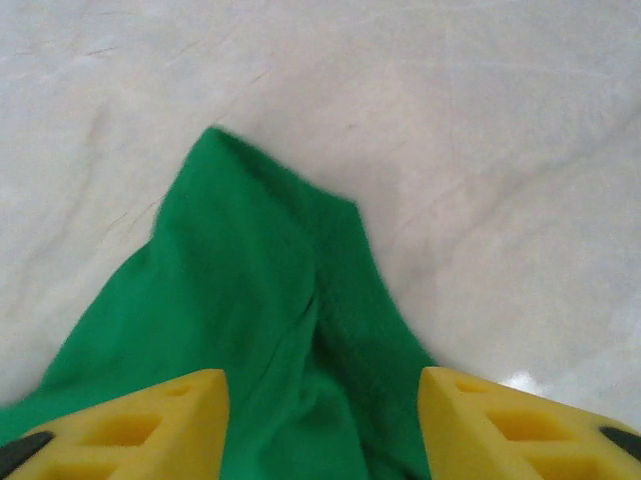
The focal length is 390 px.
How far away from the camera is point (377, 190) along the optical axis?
136mm

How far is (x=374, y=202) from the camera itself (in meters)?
0.14

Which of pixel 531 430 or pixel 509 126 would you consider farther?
pixel 509 126

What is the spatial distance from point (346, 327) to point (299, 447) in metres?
0.05

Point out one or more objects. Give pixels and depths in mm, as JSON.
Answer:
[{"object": "t-shirt", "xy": [250, 290], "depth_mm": 139}]

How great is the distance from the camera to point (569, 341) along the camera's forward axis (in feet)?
0.45

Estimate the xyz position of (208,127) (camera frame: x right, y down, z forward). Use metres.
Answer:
(-0.038, -0.040, 0.139)

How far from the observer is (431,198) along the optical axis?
0.14 m

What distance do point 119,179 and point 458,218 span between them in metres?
0.12

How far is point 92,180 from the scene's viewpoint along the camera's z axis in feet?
0.48

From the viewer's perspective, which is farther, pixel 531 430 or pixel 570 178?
pixel 570 178

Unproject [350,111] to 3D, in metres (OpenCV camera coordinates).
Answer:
(0.012, -0.044, 0.134)

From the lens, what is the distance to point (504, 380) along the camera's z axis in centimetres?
14.1

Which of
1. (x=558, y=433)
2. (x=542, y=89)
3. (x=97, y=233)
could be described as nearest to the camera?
(x=558, y=433)

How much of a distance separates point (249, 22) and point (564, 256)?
0.13 meters

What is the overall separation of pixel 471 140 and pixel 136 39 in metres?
0.12

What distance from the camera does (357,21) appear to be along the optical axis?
13.0cm

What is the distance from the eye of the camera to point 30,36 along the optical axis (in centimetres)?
14.1
